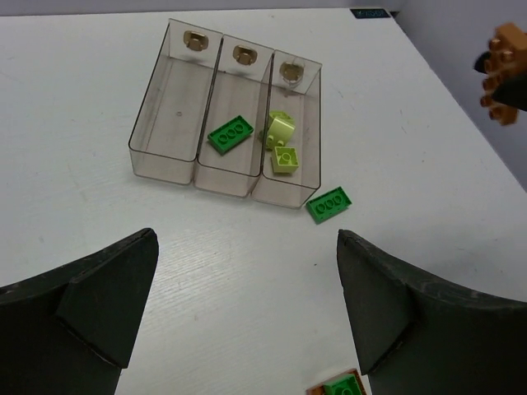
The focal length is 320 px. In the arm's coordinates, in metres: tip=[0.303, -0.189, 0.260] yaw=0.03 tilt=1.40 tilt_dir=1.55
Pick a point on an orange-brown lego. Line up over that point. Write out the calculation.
Orange-brown lego: at (507, 45)
Spot straight below the gripper: (189, 319)
Offset right in the image ~ 0.156 m
Offset up in the image ~ 0.128 m
Image right, in the arm's axes = (cos(yaw), sin(yaw)) = (cos(0.03), sin(0.03)) = (1.000, 0.030)
Image up, in the arm's axes = (-sin(yaw), cos(yaw)) = (-0.030, 1.000)
Move = offset right * image right + offset up * image up = 0.156 * (1.000, 0.030) + 0.128 * (-0.030, 1.000) = (0.152, 0.133) m
New position = tip + move = (0.303, -0.189) + (0.152, 0.133) = (0.455, -0.056) m
Length of the move = sqrt(0.152**2 + 0.133**2) = 0.202 m
Lined up to begin with (within 0.02 m)? 0.202 >= 0.02, so no
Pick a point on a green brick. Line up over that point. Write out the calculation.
Green brick: at (229, 135)
Spot straight below the gripper: (189, 319)
Offset right in the image ~ 0.027 m
Offset up in the image ~ 0.248 m
Image right, in the arm's axes = (cos(yaw), sin(yaw)) = (cos(0.03), sin(0.03)) = (1.000, 0.030)
Image up, in the arm's axes = (-sin(yaw), cos(yaw)) = (-0.030, 1.000)
Move = offset right * image right + offset up * image up = 0.027 * (1.000, 0.030) + 0.248 * (-0.030, 1.000) = (0.020, 0.249) m
New position = tip + move = (0.303, -0.189) + (0.020, 0.249) = (0.323, 0.060) m
Length of the move = sqrt(0.020**2 + 0.249**2) = 0.250 m
Lined up to begin with (within 0.02 m)? 0.250 >= 0.02, so no
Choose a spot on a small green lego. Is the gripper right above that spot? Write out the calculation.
Small green lego: at (284, 158)
Spot straight below the gripper: (189, 319)
Offset right in the image ~ 0.110 m
Offset up in the image ~ 0.224 m
Image right, in the arm's axes = (cos(yaw), sin(yaw)) = (cos(0.03), sin(0.03)) = (1.000, 0.030)
Image up, in the arm's axes = (-sin(yaw), cos(yaw)) = (-0.030, 1.000)
Move = offset right * image right + offset up * image up = 0.110 * (1.000, 0.030) + 0.224 * (-0.030, 1.000) = (0.103, 0.227) m
New position = tip + move = (0.303, -0.189) + (0.103, 0.227) = (0.406, 0.038) m
Length of the move = sqrt(0.103**2 + 0.227**2) = 0.249 m
Lined up (within 0.02 m)? 0.249 >= 0.02, so no
